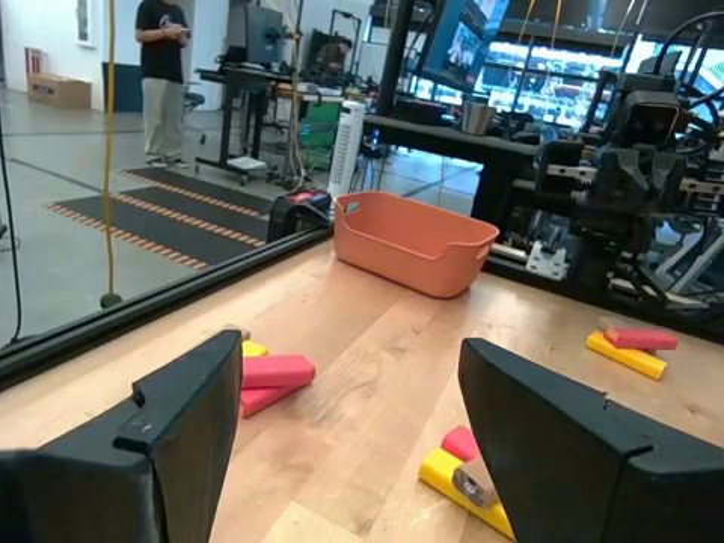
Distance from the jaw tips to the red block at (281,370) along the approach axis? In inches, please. 8.5 in in the pointing direction.
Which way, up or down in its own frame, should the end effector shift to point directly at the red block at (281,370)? The gripper should go down.
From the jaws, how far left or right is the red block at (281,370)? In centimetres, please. My estimate is 3.8 cm to the left.
